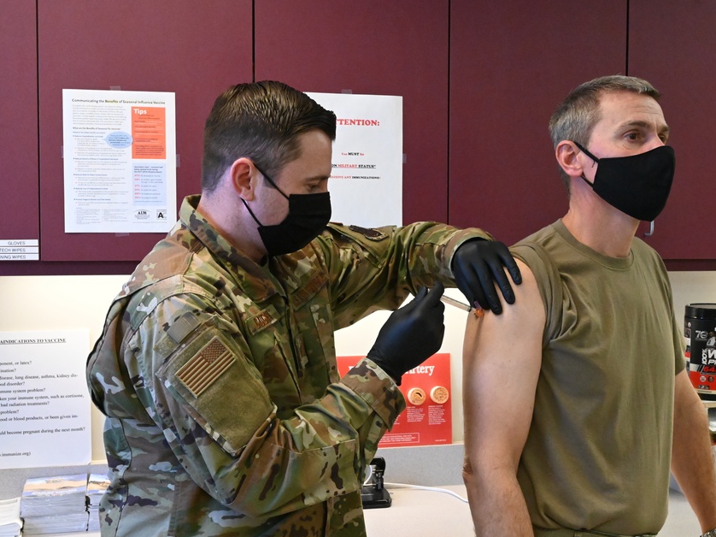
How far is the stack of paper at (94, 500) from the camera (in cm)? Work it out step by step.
Edge pixels: (101, 473), (88, 531)
Actual size ≈ 16.4 cm
Size in the image = √((101 − 88)² + (531 − 473)²) = 59 px
Focal length ≈ 770 px
Depth = focal length × actual size ÷ size in the image = 770 × 16.4 ÷ 59 = 214.0 cm
